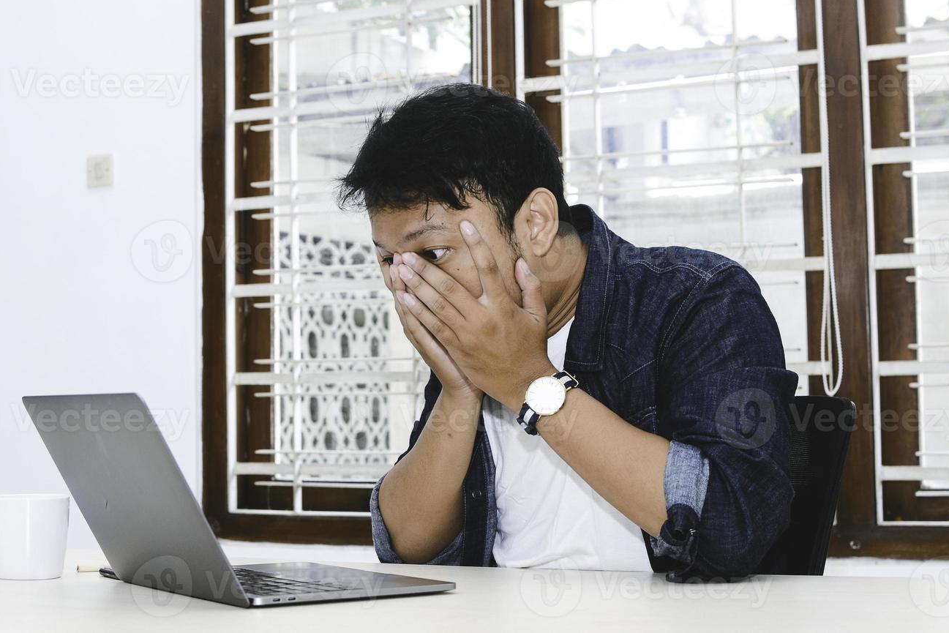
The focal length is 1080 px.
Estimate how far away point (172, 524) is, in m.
0.914
